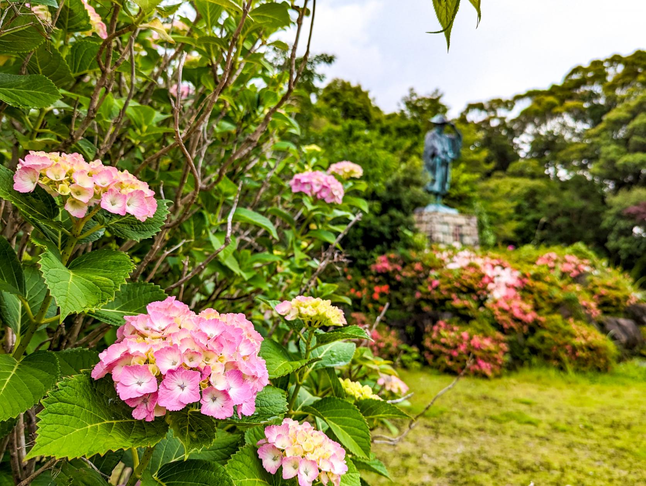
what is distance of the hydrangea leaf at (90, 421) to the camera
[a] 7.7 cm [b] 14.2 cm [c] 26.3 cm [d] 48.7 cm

d

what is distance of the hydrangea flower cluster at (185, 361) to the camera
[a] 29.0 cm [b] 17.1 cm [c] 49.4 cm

c

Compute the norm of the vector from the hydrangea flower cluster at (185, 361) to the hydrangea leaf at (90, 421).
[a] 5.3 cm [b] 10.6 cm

b

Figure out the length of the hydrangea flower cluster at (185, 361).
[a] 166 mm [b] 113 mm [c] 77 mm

a

